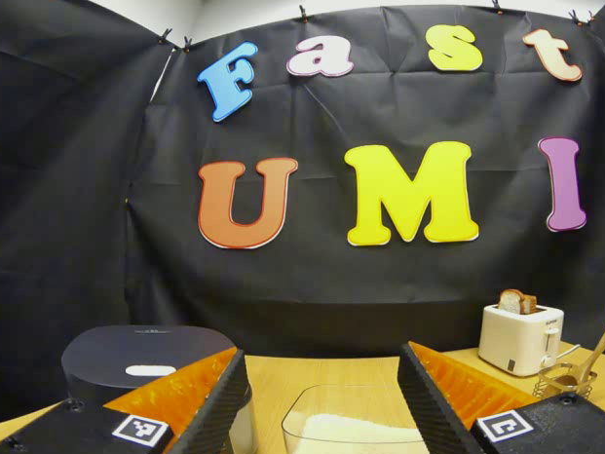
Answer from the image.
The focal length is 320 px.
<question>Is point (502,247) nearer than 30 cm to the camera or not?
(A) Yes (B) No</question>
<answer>(B)</answer>
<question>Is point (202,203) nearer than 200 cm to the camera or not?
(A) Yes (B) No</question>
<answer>(A)</answer>
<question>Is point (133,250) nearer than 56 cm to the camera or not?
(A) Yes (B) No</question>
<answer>(B)</answer>
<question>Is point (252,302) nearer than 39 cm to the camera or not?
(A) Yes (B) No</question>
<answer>(B)</answer>
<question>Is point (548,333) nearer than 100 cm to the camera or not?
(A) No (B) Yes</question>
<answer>(B)</answer>
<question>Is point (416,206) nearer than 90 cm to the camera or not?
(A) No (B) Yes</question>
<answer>(B)</answer>
